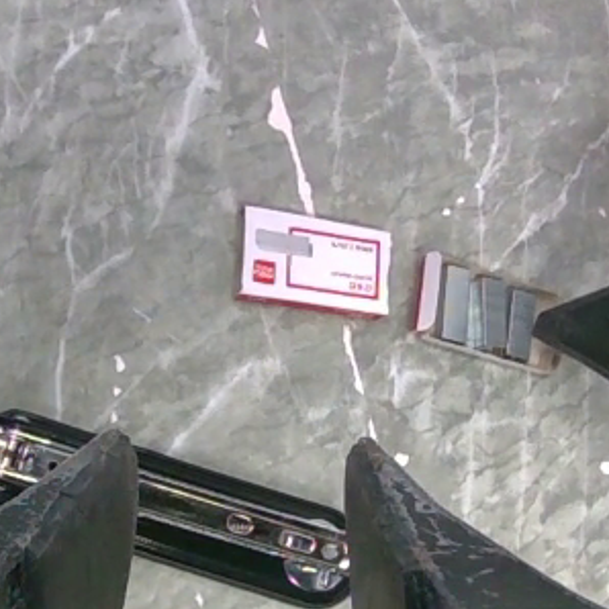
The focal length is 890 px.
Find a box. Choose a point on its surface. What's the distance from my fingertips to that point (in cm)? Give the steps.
Where the fingertips would meet: at (239, 448), depth ≈ 14.9 cm
Box: at (317, 262), depth ≈ 37.8 cm
Forward = object depth − fingertip depth = 37.8 − 14.9 = 22.9 cm
Right of the fingertips ≈ 2.4 cm
Down from the fingertips ≈ -5.3 cm
Straight-line distance = √(forward² + right² + down²) = √(22.9² + 2.4² + (-5.3)²) = 23.6 cm
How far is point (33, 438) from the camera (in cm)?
31.3
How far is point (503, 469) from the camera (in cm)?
40.4
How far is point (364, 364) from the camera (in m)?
0.390
